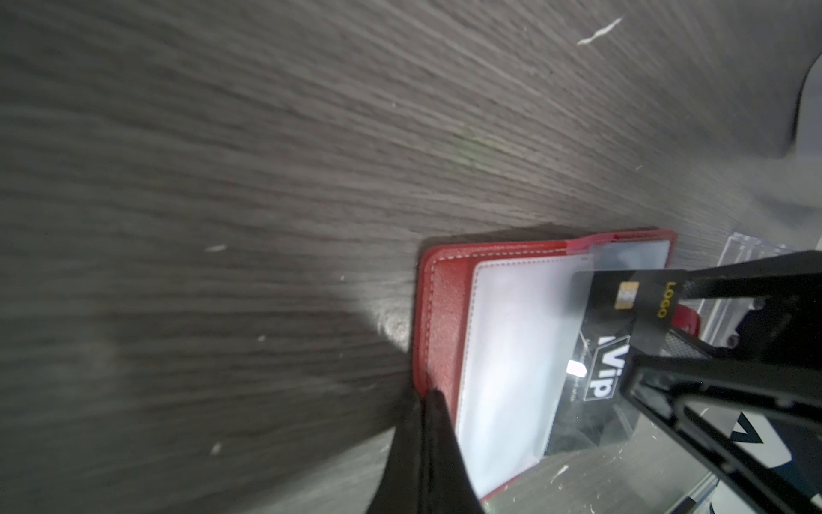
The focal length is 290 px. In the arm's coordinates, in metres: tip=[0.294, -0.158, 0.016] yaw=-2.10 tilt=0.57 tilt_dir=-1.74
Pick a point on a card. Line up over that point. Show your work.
Card: at (623, 337)
Going straight down, the gripper lands at: (414, 413)
Gap right in the image ≈ 0.091 m
Gap up in the image ≈ 0.008 m
Image right, in the arm's axes = (cos(yaw), sin(yaw)) = (cos(-2.10), sin(-2.10)) = (-0.505, -0.863)
Image up, in the arm's axes = (-sin(yaw), cos(yaw)) = (0.863, -0.505)
Move = gap right × image right + gap up × image up = 0.091 × (-0.505, -0.863) + 0.008 × (0.863, -0.505) = (-0.039, -0.083) m
Target = tip + move = (0.294, -0.158) + (-0.039, -0.083) = (0.255, -0.241) m
Length of the move = √((-0.039)² + (-0.083)²) = 0.092 m
Lined up before moving (within 0.02 m)? 0.092 ≥ 0.02, so no
